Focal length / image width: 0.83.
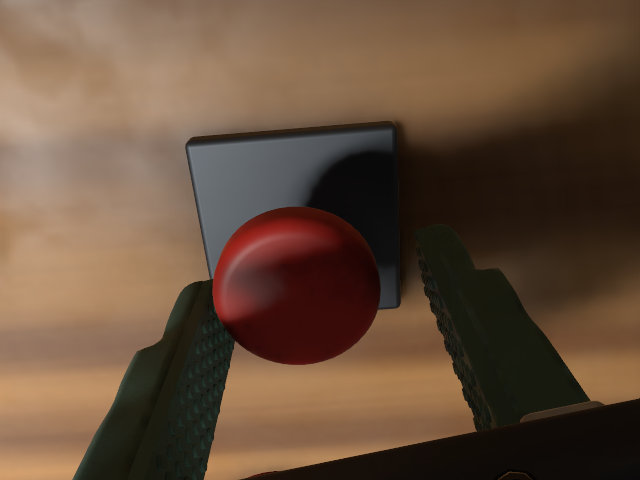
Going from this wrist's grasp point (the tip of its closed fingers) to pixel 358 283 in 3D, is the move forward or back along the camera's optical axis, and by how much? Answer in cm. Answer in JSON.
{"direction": "back", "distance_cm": 3.0}

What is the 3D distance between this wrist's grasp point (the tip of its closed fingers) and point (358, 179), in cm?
3.2

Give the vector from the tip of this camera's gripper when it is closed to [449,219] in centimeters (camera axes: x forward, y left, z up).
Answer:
(1.4, -4.0, 1.9)

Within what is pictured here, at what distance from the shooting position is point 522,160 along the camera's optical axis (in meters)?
0.16

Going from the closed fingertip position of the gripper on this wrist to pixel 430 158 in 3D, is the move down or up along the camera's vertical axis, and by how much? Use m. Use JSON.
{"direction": "up", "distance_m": 0.037}

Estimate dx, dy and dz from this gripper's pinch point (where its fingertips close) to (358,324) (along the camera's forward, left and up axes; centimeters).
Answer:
(-2.5, -0.9, -0.8)

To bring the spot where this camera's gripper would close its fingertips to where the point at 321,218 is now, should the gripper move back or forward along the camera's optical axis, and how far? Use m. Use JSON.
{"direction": "back", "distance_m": 0.032}

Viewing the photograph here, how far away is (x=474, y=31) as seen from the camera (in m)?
0.14

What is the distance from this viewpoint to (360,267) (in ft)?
0.40

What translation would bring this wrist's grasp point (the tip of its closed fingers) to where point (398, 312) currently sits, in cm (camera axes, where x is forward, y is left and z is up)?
(2.7, -2.6, -1.2)

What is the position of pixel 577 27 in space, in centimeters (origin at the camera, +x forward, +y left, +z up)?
(14.3, -6.9, 5.7)

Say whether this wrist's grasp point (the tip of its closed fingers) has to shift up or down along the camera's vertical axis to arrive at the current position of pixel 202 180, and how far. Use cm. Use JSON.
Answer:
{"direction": "up", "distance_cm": 3.0}

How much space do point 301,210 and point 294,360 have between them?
0.04 m

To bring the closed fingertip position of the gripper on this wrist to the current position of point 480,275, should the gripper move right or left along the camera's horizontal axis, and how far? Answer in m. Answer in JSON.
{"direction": "right", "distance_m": 0.034}

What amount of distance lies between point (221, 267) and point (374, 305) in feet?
0.12

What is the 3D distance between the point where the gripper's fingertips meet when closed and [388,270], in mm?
25

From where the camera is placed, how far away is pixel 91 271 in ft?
0.56

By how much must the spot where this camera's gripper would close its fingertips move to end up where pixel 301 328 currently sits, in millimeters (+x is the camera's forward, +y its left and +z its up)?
(-25, 5, -8)

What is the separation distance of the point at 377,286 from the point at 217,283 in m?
0.04

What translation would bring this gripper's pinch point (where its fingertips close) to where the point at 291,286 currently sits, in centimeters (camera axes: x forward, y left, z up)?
(-3.0, 0.7, 0.2)
